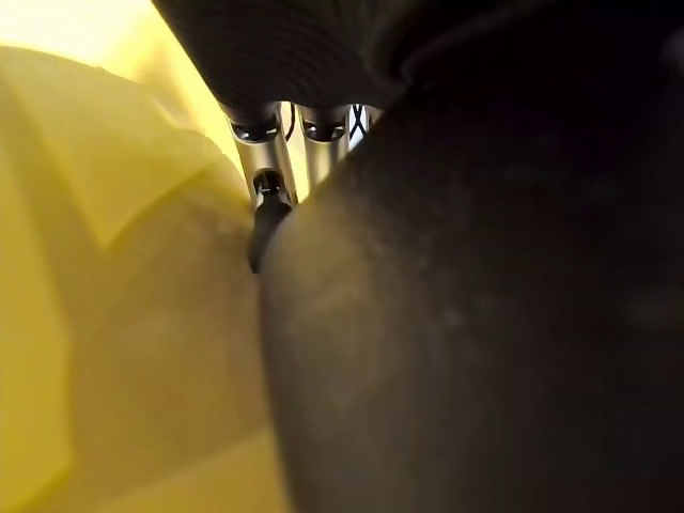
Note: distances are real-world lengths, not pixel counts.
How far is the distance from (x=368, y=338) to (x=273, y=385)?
0.03 metres

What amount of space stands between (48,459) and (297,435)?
0.363 ft

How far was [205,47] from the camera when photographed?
7.0cm

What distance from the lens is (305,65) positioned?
7.1 centimetres

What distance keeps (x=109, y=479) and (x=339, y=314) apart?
0.11 meters

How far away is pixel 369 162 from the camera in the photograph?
0.199 feet

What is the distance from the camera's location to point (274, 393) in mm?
71

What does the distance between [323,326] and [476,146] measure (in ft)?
0.13

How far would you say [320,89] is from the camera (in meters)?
0.08

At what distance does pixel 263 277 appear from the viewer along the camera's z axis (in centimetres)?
7.8

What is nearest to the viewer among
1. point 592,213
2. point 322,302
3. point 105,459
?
point 592,213

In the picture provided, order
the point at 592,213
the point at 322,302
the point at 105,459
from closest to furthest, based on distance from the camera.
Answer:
the point at 592,213
the point at 322,302
the point at 105,459

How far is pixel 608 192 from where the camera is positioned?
40 mm

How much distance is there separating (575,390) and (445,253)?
0.077 ft

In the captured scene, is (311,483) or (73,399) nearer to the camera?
(311,483)

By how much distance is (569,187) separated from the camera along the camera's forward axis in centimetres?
4.3

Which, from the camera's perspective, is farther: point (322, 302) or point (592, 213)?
point (322, 302)

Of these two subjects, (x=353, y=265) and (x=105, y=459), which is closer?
(x=353, y=265)

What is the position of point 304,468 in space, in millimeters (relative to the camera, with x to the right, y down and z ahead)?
(-8, 35, 60)

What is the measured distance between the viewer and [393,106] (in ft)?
0.20

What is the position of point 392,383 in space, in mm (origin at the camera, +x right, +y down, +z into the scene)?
(7, 17, 52)

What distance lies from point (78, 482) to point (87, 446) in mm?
11

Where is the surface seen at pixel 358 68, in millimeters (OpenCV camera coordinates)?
(2, -43, 69)
